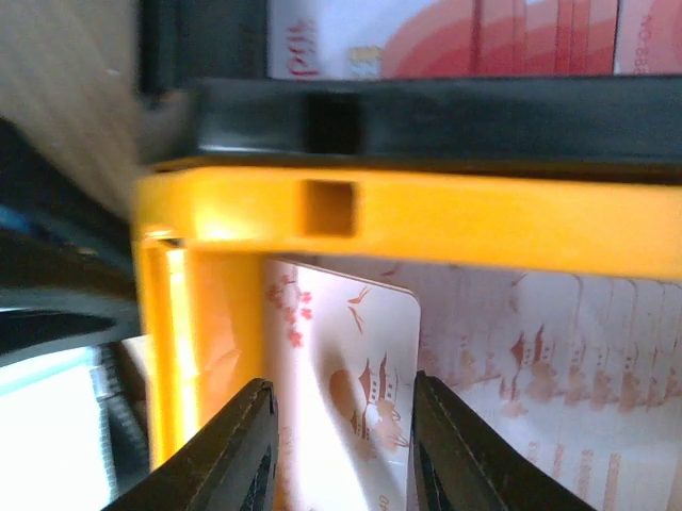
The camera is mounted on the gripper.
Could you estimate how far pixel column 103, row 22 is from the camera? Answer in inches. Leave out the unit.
5
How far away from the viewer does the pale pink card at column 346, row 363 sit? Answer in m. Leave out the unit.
0.10
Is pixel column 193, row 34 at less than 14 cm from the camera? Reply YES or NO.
YES
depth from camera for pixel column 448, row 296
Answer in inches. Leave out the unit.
4
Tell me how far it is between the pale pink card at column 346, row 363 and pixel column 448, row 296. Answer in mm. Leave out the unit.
33
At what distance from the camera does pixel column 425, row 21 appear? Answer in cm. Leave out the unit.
10
